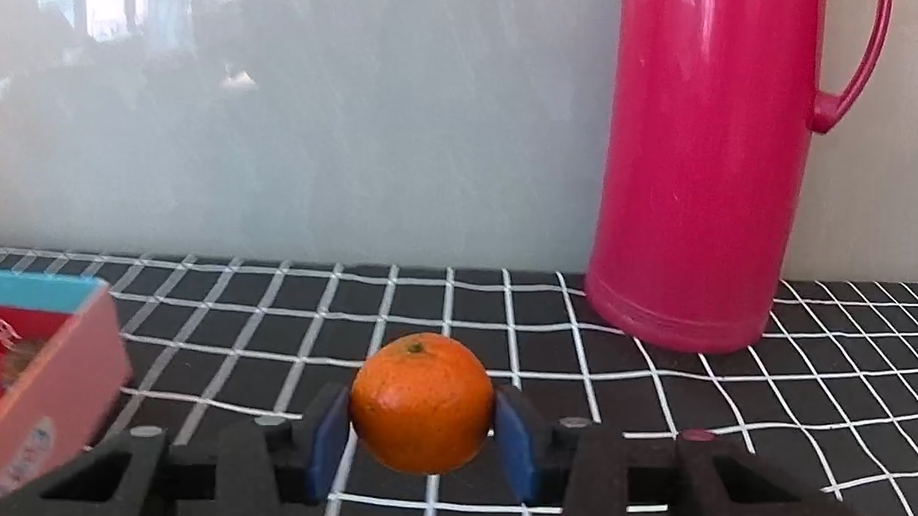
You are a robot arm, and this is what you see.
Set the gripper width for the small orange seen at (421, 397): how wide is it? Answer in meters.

0.031

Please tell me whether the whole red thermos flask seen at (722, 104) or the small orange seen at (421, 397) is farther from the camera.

whole red thermos flask

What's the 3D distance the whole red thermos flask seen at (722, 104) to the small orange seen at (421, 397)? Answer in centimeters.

24.5

